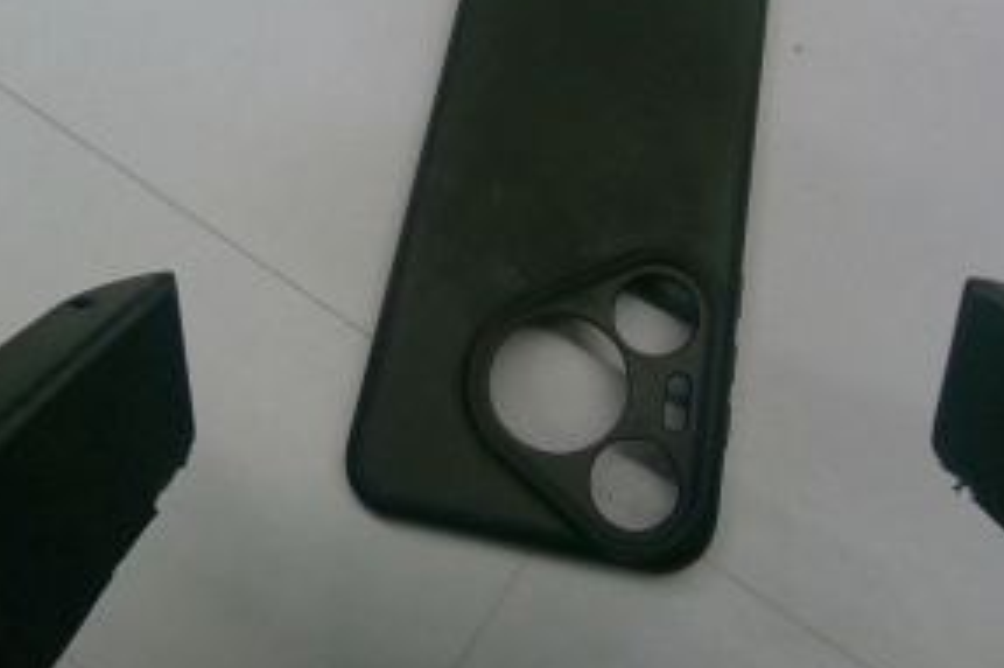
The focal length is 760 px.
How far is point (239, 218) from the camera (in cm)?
19.3
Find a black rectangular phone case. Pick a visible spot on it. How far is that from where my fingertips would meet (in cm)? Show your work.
Where the fingertips would meet: pixel (548, 305), depth ≈ 11.2 cm
Black rectangular phone case: pixel (585, 166), depth ≈ 17.8 cm
Forward = object depth - fingertip depth = 17.8 - 11.2 = 6.6 cm
Right of the fingertips ≈ 1.4 cm
Down from the fingertips ≈ -2.9 cm
Distance = √(forward² + right² + down²) = √(6.6² + 1.4² + (-2.9)²) = 7.3 cm
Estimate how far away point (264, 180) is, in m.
0.196
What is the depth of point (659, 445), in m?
0.154
